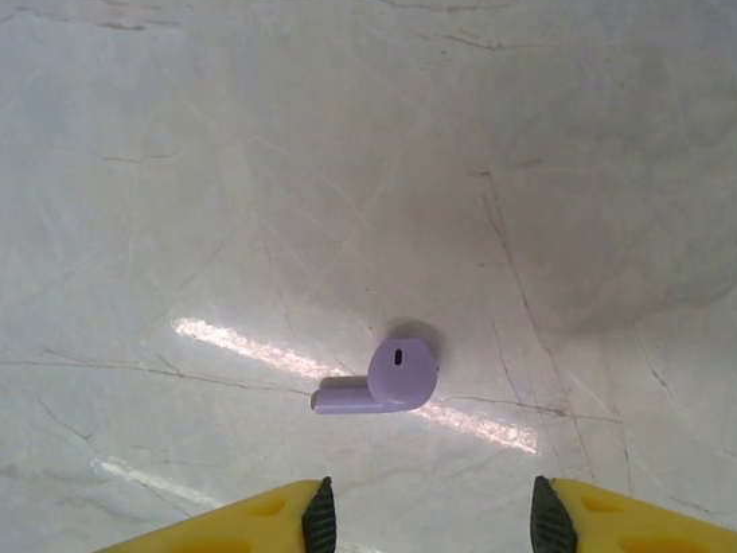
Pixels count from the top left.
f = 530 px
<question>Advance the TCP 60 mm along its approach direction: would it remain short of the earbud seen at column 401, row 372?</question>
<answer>No.</answer>
